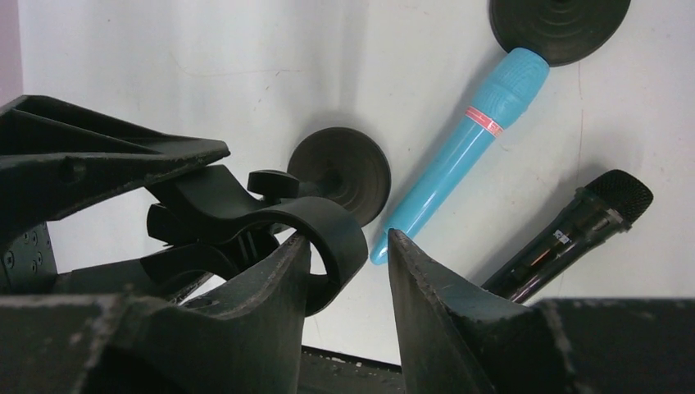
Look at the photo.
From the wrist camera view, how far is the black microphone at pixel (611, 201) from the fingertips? about 9.8 inches
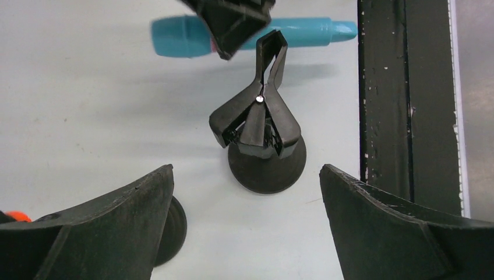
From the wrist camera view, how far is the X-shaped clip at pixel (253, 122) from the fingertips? about 1.2 inches
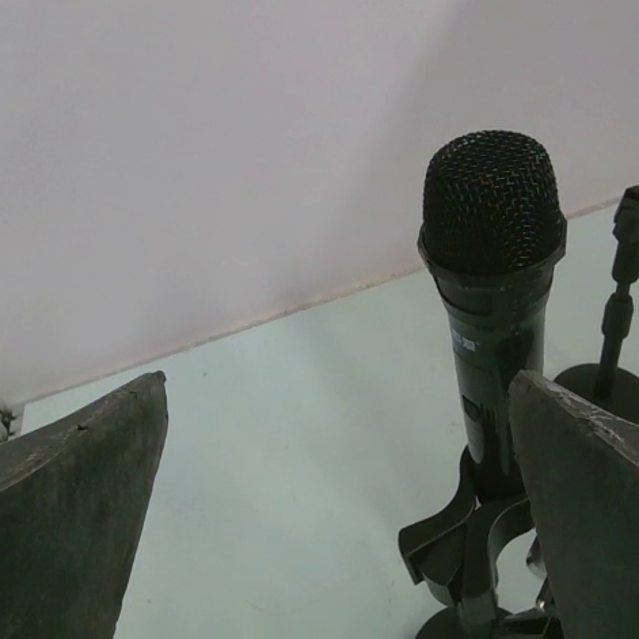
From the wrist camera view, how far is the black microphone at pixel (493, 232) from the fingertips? about 3.1 inches
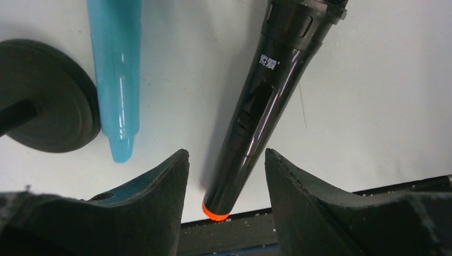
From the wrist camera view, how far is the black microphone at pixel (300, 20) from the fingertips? about 3.6 inches
